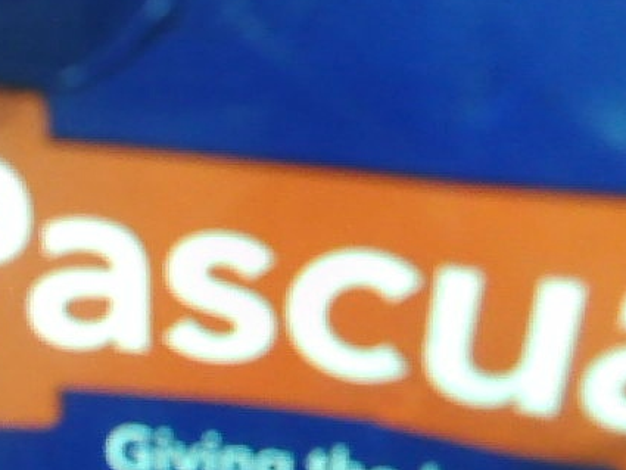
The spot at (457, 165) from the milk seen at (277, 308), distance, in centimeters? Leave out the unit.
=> 1.2
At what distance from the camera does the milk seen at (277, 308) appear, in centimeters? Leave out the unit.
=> 3.8
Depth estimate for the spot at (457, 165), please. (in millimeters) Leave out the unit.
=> 36
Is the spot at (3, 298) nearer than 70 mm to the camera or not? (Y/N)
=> Y
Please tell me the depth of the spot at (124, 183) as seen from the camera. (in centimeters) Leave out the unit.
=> 3.7
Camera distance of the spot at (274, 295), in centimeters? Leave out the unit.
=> 3.8
